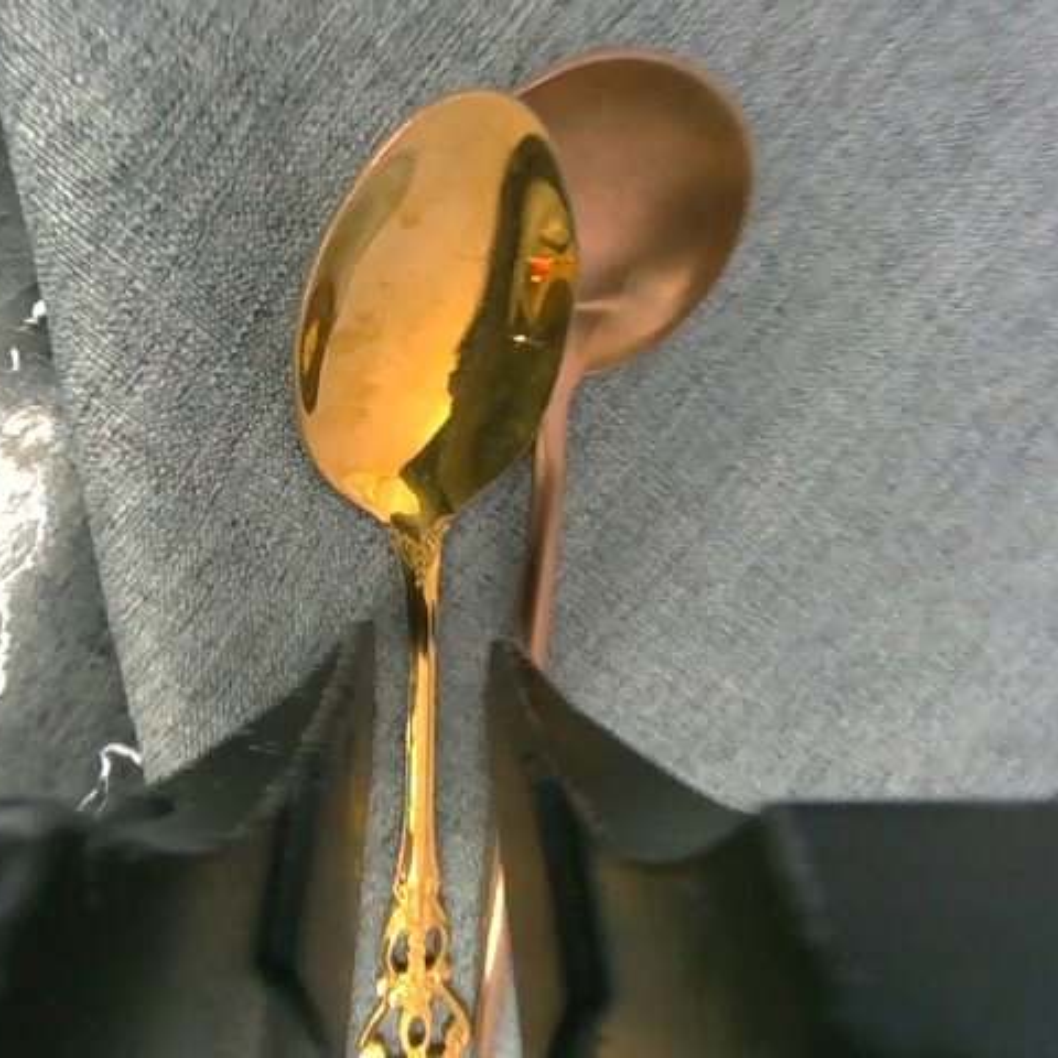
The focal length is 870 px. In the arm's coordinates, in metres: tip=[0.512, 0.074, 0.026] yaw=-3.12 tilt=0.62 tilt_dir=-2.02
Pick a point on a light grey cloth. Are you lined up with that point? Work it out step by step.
Light grey cloth: at (849, 538)
Where the gripper would land, going straight down: (416, 640)
Error right in the image ≈ 0.096 m
Error up in the image ≈ 0.008 m
Image right, in the arm's axes = (cos(yaw), sin(yaw)) = (cos(-3.12), sin(-3.12)) = (-1.000, -0.022)
Image up, in the arm's axes = (-sin(yaw), cos(yaw)) = (0.022, -1.000)
Move = error right × image right + error up × image up = 0.096 × (-1.000, -0.022) + 0.008 × (0.022, -1.000) = (-0.096, -0.010) m
New position = tip + move = (0.512, 0.074) + (-0.096, -0.010) = (0.416, 0.064) m
Distance to move = √((-0.096)² + (-0.010)²) = 0.097 m
Lined up (within 0.02 m)? 0.097 ≥ 0.02, so no
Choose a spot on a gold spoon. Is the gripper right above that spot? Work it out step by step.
Gold spoon: at (437, 303)
Where the gripper would land, going straight down: (416, 640)
Error right in the image ≈ -0.001 m
Error up in the image ≈ 0.058 m
Image right, in the arm's axes = (cos(yaw), sin(yaw)) = (cos(-3.12), sin(-3.12)) = (-1.000, -0.022)
Image up, in the arm's axes = (-sin(yaw), cos(yaw)) = (0.022, -1.000)
Move = error right × image right + error up × image up = -0.001 × (-1.000, -0.022) + 0.058 × (0.022, -1.000) = (0.002, -0.058) m
New position = tip + move = (0.512, 0.074) + (0.002, -0.058) = (0.514, 0.016) m
Distance to move = √(0.002² + (-0.058)²) = 0.058 m
Lined up (within 0.02 m)? 0.058 ≥ 0.02, so no
